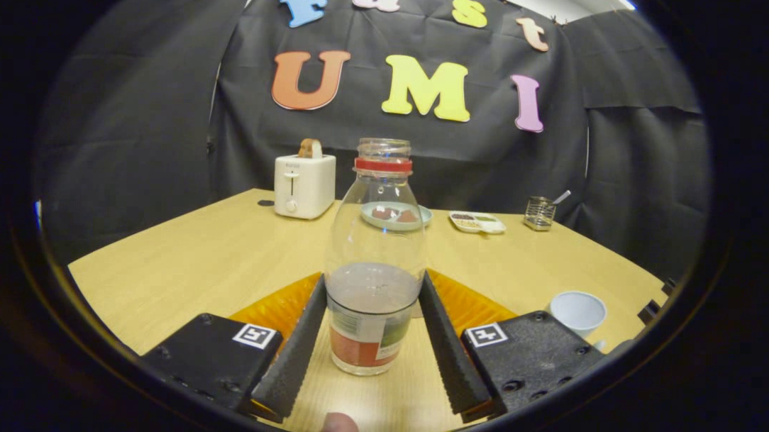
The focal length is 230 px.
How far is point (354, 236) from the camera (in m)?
0.111
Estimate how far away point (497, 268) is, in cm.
37.0
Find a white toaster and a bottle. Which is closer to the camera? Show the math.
White toaster: at (303, 175), depth ≈ 53.8 cm
Bottle: at (376, 250), depth ≈ 10.8 cm
Comparison: 10.8 < 53.8
Closer to the camera: bottle
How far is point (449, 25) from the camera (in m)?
0.792
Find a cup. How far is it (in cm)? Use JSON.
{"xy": [540, 207], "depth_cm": 60.1}
